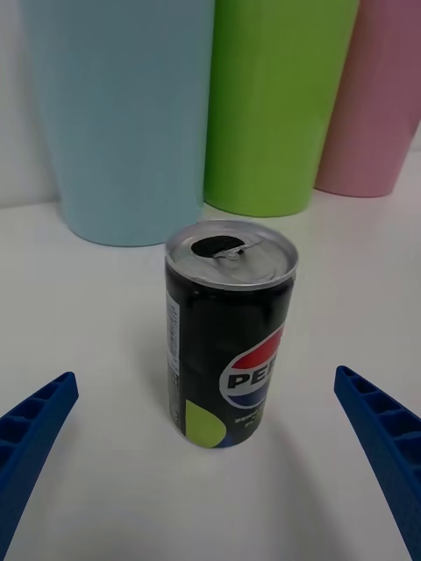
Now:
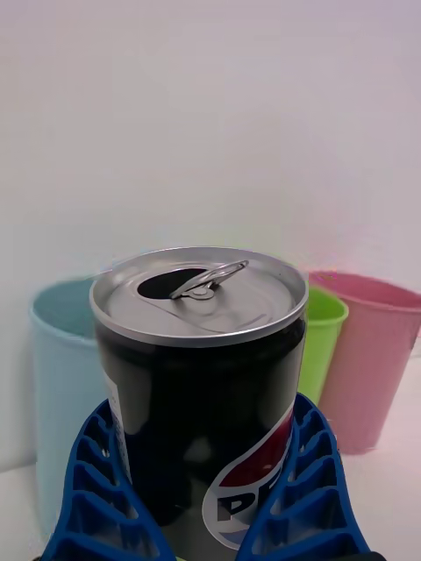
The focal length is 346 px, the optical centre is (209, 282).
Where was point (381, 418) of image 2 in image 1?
[399, 156]
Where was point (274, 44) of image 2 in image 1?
out of view
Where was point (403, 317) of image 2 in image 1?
out of view
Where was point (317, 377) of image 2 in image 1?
[329, 65]
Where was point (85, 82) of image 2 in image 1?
out of view
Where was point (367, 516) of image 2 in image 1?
[375, 226]
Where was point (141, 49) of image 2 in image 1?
out of view
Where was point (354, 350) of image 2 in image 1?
[375, 62]
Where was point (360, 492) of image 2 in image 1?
[371, 215]
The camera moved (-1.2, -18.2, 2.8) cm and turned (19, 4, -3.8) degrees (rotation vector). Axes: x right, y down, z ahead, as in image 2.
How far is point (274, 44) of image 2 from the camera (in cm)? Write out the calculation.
Match in image 1: out of view, so can't triangulate
Estimated depth ≈ 39.5 cm
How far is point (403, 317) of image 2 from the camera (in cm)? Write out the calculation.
Match in image 1: out of view, so can't triangulate
Estimated depth ≈ 41.2 cm
